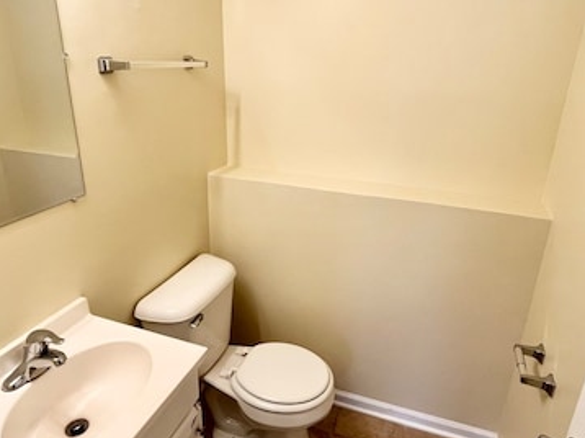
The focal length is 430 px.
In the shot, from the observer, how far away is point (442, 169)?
1754 mm

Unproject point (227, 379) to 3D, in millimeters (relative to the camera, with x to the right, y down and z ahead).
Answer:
(-265, 651, 1746)

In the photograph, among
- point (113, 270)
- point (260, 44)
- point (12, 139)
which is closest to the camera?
point (12, 139)

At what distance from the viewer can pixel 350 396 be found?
2.08 metres

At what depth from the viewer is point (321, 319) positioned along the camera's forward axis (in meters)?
1.98

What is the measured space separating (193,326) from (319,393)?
53 cm

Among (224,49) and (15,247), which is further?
(224,49)

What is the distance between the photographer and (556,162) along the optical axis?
1532 millimetres

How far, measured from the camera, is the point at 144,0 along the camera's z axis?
1.37 metres

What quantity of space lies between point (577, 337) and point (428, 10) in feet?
3.92

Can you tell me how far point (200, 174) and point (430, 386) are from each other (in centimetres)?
138

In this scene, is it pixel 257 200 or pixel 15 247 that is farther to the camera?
pixel 257 200

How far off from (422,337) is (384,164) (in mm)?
754

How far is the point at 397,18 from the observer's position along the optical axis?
1615 millimetres

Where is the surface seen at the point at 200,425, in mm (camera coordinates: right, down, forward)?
(-277, 612, 1279)

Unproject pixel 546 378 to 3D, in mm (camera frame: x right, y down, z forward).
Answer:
(686, 429, 1183)

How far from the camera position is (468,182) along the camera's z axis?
5.70ft

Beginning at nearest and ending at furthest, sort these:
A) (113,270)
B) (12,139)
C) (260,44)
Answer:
(12,139) → (113,270) → (260,44)

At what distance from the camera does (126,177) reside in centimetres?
141

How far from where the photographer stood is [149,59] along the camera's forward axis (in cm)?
143

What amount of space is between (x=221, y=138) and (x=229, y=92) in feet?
0.70

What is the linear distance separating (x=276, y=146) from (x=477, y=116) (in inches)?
33.5

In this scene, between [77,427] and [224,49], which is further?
[224,49]
